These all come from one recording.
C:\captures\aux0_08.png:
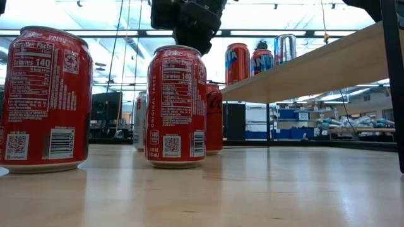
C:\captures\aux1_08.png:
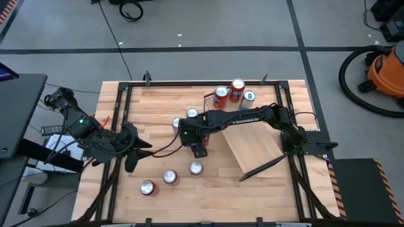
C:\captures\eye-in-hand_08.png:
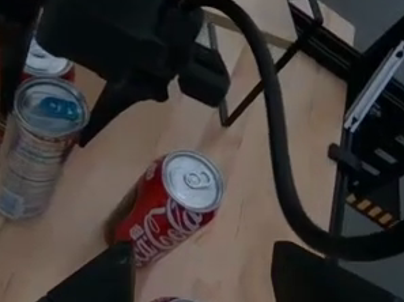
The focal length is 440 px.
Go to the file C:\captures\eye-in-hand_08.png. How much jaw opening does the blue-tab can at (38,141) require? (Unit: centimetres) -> 4.5 cm
